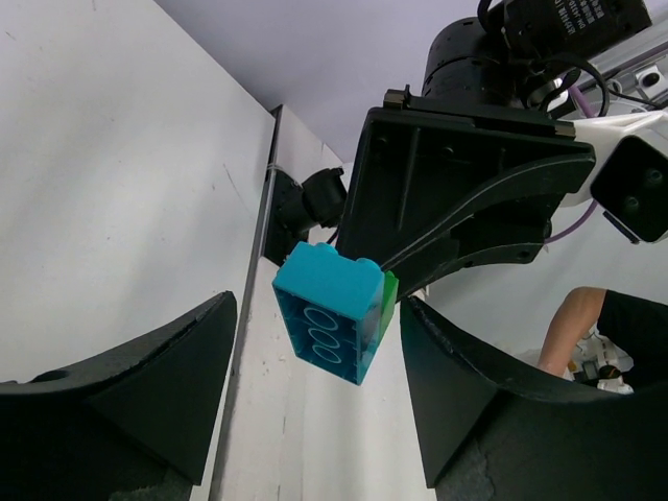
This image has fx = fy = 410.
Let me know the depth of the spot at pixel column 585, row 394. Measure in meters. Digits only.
0.066
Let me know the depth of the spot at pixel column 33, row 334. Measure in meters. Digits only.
0.355
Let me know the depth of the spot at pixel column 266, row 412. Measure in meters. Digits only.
0.533
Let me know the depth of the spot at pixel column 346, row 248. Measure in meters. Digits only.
0.168
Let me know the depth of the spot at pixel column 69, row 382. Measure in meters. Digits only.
0.069
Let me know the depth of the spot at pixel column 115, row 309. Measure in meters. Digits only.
0.423
